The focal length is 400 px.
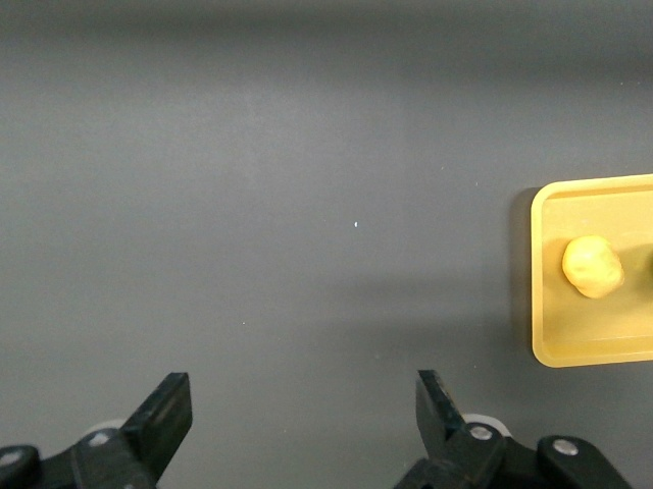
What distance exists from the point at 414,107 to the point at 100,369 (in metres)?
0.601

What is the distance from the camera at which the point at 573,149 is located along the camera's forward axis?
547 mm

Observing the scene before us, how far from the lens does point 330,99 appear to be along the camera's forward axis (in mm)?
540

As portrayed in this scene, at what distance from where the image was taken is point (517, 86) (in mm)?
536

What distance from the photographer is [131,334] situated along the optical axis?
23.14 inches

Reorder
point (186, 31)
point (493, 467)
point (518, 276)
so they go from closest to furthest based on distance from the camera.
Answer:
point (493, 467)
point (186, 31)
point (518, 276)

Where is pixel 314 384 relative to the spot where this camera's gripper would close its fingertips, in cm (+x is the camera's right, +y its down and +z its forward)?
(-1.2, 14.3, 43.3)

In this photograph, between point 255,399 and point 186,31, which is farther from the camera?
point 255,399

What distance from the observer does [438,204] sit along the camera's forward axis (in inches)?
22.00

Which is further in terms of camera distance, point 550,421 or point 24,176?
point 550,421

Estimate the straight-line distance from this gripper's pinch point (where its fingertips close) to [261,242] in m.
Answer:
0.419

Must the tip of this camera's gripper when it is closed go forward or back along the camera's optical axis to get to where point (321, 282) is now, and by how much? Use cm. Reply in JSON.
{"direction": "forward", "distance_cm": 41.1}

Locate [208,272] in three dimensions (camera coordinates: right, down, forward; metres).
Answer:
(-0.176, 0.034, 0.574)

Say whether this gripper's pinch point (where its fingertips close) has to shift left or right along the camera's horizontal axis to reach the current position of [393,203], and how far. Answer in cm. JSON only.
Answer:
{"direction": "right", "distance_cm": 10.0}

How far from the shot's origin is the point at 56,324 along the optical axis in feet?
1.922

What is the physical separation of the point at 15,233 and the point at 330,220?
455 millimetres

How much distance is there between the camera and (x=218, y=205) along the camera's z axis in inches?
22.07

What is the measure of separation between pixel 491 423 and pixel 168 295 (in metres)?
0.516

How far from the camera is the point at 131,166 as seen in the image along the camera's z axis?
1.815ft

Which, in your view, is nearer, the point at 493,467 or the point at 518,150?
the point at 493,467

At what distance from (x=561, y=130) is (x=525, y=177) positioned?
0.259ft

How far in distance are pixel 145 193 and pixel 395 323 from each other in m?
0.406

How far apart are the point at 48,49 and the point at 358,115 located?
430mm

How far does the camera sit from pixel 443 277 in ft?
1.882

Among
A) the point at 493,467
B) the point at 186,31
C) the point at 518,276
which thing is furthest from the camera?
the point at 518,276

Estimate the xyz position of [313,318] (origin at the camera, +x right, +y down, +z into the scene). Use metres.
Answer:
(-0.023, 0.102, 0.583)

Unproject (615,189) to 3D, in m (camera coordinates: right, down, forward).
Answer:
(0.393, -0.081, 0.539)
